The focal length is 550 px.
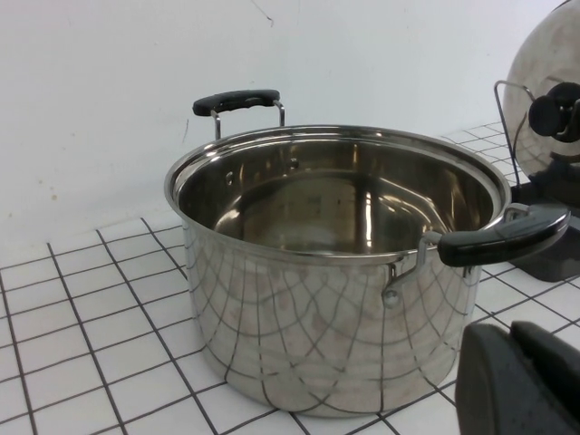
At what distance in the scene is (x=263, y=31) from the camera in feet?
1.941

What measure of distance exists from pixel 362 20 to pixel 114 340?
0.474 m

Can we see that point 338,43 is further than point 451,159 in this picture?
Yes

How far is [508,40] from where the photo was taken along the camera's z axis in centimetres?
85.9

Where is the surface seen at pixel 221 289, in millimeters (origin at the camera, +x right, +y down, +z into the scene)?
(-39, 39, 333)

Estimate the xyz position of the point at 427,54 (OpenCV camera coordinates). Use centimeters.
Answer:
(19.5, -23.6, 76.3)

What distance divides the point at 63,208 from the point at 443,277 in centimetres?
37.9

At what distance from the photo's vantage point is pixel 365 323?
12.43 inches

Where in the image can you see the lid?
[544,101]

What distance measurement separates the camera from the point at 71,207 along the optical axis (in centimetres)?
54.0

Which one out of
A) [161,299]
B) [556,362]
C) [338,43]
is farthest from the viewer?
[338,43]

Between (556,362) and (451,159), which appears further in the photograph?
(451,159)

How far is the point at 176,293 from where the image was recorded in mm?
471

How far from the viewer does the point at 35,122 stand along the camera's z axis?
490 millimetres

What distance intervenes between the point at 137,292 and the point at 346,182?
204 millimetres

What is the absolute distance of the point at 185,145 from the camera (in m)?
0.588

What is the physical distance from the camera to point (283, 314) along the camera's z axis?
12.42 inches

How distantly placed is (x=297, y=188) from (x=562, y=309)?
0.817ft
